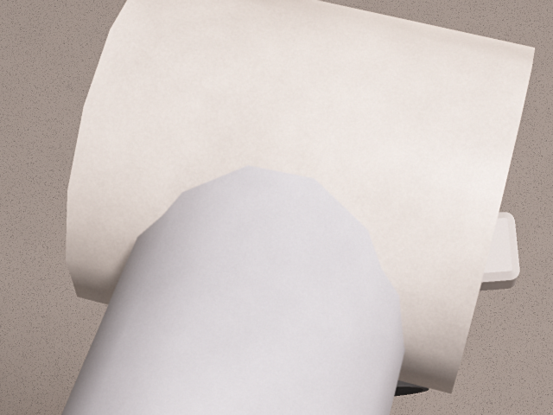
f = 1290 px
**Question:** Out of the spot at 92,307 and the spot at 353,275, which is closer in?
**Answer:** The spot at 353,275

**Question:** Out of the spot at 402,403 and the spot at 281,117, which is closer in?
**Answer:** The spot at 281,117

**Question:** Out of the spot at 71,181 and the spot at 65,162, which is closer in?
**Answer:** The spot at 71,181

